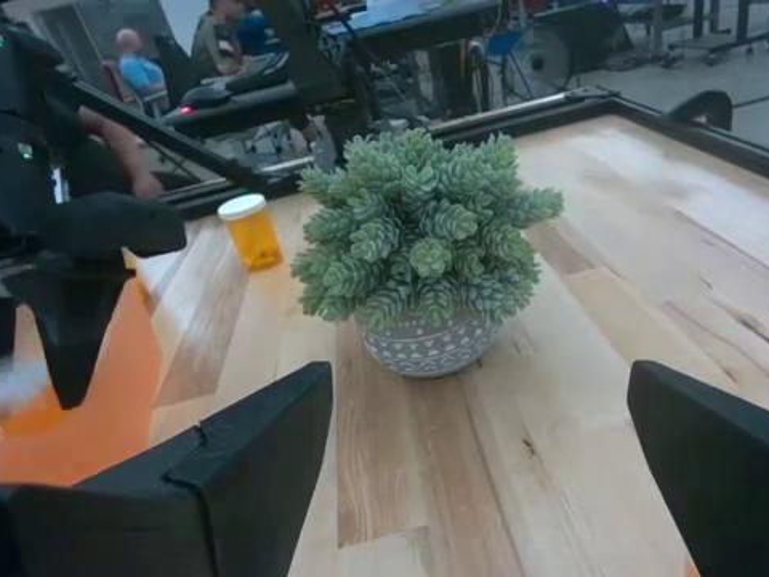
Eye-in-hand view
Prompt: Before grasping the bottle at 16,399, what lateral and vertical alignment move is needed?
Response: 0.226 m to the left and 0.090 m down, roughly.

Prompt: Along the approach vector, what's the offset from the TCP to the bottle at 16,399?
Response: Estimated 0.131 m.

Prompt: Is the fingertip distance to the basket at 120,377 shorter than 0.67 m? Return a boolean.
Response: true

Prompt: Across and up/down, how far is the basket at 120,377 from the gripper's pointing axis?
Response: To line the gripper up with the basket at 120,377 in its own frame, it should move 0.221 m to the left and 0.121 m down.

